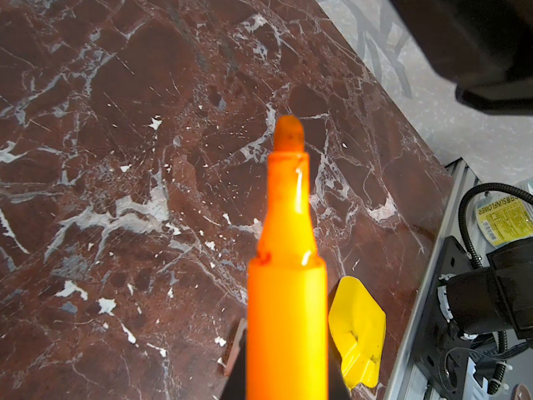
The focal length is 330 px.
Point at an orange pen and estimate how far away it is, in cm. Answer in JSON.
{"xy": [275, 317], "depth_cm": 6.1}
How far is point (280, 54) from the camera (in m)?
0.446
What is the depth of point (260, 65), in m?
0.411
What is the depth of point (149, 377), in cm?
20.9
